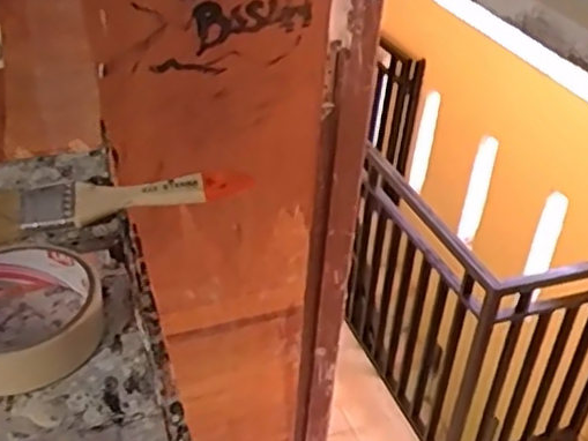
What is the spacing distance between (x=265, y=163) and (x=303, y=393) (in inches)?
26.05

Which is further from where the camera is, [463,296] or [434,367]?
[434,367]

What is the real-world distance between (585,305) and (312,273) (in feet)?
3.880

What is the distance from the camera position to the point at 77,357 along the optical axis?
0.353m

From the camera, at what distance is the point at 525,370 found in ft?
7.783

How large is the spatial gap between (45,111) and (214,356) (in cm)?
61.9

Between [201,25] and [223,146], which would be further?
[223,146]

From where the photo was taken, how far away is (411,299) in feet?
8.995

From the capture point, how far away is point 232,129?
3.772 feet

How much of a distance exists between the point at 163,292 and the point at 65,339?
957mm

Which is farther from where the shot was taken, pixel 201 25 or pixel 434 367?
pixel 434 367

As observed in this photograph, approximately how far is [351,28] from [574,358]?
166.6 cm

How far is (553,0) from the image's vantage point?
2.181 feet

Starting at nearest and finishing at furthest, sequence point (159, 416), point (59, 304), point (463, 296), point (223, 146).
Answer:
point (159, 416) → point (59, 304) → point (223, 146) → point (463, 296)

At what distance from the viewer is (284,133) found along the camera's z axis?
118.8 centimetres

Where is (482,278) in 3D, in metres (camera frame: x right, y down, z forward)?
(0.562, 0.174, 2.204)

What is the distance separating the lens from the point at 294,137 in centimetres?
120.0

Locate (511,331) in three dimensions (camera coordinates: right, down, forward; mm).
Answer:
(661, 340, 2251)

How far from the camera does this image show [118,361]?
1.180ft

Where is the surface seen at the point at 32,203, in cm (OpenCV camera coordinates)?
(-15.7, -1.0, 43.6)

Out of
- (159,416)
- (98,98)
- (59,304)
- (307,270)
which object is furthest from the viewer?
(307,270)

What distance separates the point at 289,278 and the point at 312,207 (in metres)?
0.168

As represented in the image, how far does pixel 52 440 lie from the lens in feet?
1.067
